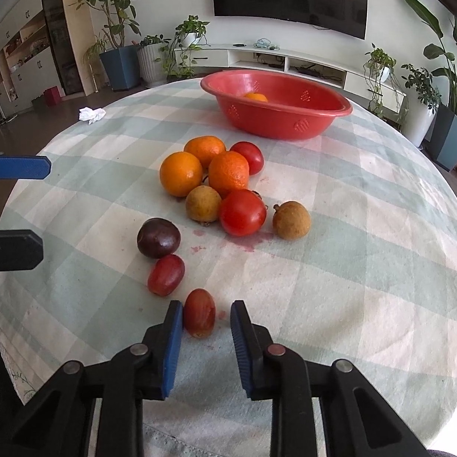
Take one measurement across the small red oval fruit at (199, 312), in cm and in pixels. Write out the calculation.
Physical size: about 2.7 cm
Opposite edges: (198, 338), (201, 288)
Size in pixels = sqrt((201 - 198)^2 + (338 - 288)^2) = 50 px
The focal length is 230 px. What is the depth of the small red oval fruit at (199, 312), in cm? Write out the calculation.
Distance = focal length * physical size / size in pixels = 230 * 2.7 / 50 = 12.4 cm
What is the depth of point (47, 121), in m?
1.870
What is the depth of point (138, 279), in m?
0.146
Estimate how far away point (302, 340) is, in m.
0.116
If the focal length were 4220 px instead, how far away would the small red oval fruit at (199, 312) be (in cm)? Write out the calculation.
Distance = focal length * physical size / size in pixels = 4220 * 2.7 / 50 = 227.9 cm
